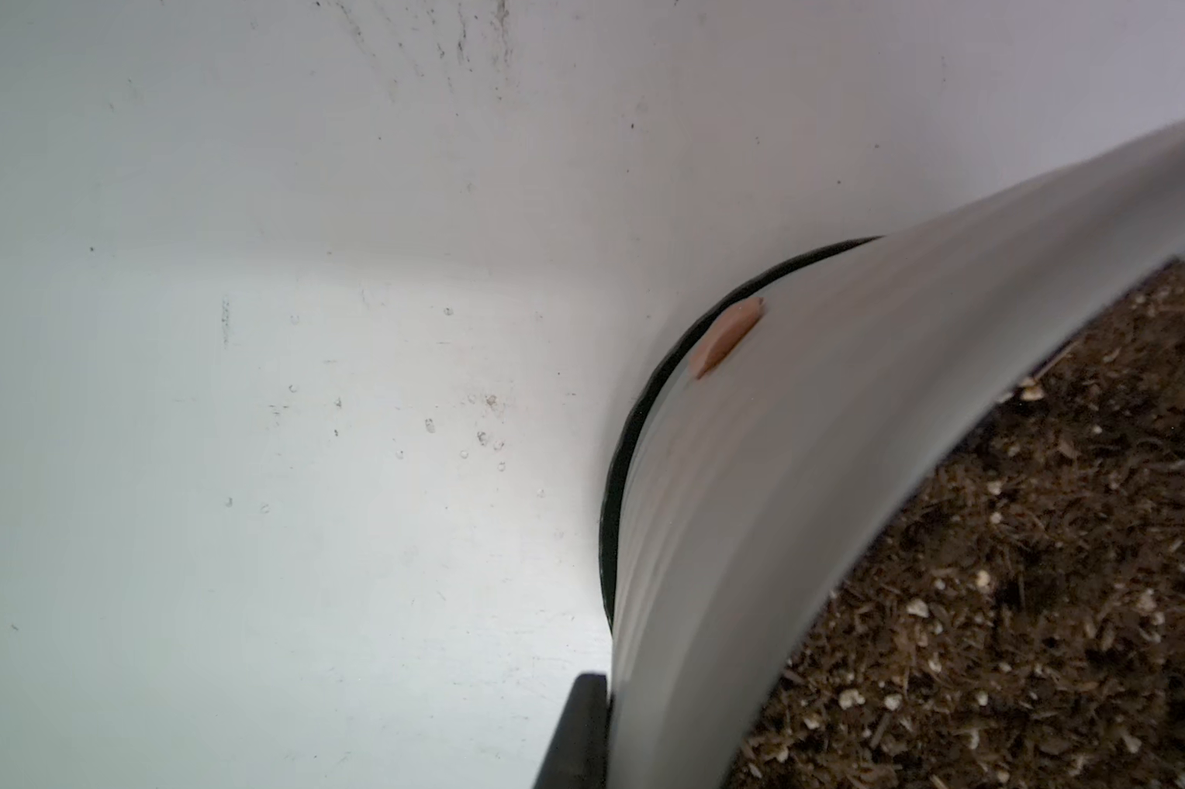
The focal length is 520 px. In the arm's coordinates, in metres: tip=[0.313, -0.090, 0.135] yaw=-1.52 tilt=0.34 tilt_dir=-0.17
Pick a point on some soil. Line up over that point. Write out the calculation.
Soil: pixel (1069, 681)
Spot straight below the gripper: (611, 486)
Gap right in the image ≈ 0.105 m
Gap up in the image ≈ -0.016 m
Image right, in the arm's axes = (cos(yaw), sin(yaw)) = (cos(-1.52), sin(-1.52)) = (0.051, -0.999)
Image up, in the arm's axes = (-sin(yaw), cos(yaw)) = (0.999, 0.051)
Move = gap right · image right + gap up · image up = 0.105 · (0.051, -0.999) + (-0.016) · (0.999, 0.051) = (-0.011, -0.106) m
New position = tip + move = (0.313, -0.090) + (-0.011, -0.106) = (0.302, -0.196) m
Distance to move = √((-0.011)² + (-0.106)²) = 0.107 m
Lined up already (within 0.02 m)? 0.107 ≥ 0.02, so no
